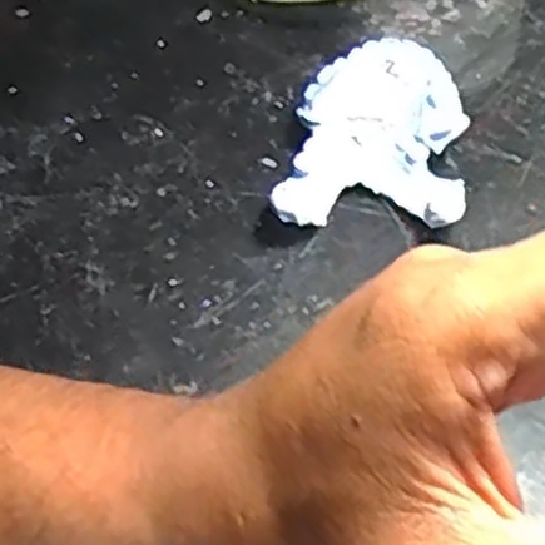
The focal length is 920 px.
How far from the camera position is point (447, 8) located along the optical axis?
431 millimetres

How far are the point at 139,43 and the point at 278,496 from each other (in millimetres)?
280

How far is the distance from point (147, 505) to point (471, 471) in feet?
0.241

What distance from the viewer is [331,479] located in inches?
7.11

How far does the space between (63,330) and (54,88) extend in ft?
0.420

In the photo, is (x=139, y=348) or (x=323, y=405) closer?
(x=323, y=405)

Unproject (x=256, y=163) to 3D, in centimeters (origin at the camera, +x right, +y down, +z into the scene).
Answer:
(-0.7, -4.4, 37.2)

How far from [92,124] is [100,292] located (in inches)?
3.58

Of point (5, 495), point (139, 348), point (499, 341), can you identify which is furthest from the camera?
point (139, 348)

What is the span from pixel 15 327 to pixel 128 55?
0.149 meters

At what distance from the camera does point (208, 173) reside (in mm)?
369

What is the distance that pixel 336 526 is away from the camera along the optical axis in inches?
7.11

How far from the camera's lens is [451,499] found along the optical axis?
17.6 cm

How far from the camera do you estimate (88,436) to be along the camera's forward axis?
0.221 metres

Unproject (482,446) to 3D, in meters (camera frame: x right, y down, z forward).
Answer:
(0.038, 0.031, 0.175)

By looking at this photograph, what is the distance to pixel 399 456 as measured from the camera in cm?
17.4

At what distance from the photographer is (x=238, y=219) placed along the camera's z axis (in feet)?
1.165

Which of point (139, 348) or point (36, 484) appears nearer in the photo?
point (36, 484)

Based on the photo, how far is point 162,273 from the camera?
33.9cm

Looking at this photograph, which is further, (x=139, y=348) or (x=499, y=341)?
(x=139, y=348)

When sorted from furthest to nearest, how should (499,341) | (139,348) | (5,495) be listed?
(139,348) > (5,495) > (499,341)

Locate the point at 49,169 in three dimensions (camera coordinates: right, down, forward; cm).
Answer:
(-9.1, -4.2, 37.0)
